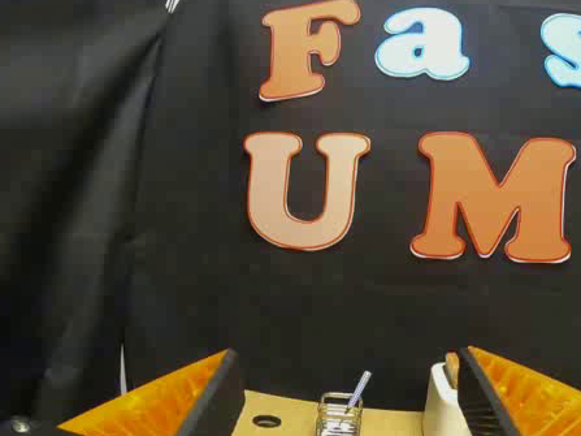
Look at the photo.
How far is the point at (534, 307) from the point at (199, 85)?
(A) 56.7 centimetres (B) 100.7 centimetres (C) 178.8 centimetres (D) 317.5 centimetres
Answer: (B)
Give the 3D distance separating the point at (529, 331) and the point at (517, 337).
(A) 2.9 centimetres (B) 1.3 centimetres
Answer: (A)
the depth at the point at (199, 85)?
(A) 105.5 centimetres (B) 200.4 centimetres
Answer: (A)
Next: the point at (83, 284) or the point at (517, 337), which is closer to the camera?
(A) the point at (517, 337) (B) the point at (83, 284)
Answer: (A)
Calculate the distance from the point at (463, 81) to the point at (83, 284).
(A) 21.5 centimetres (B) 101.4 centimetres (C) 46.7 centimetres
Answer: (B)
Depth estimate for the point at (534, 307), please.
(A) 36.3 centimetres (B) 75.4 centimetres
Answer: (B)
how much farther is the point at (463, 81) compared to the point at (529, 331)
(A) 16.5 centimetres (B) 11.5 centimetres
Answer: (B)
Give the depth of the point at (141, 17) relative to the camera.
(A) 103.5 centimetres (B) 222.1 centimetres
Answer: (A)
